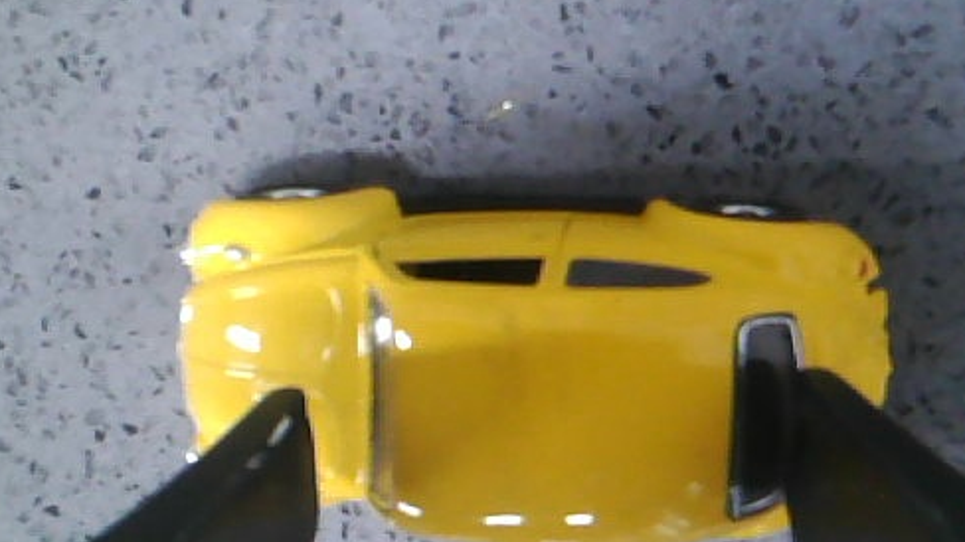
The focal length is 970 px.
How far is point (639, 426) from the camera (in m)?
0.120
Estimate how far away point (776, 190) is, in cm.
15.2
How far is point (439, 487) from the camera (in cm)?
12.3
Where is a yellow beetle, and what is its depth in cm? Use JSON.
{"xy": [544, 378], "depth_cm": 12.0}
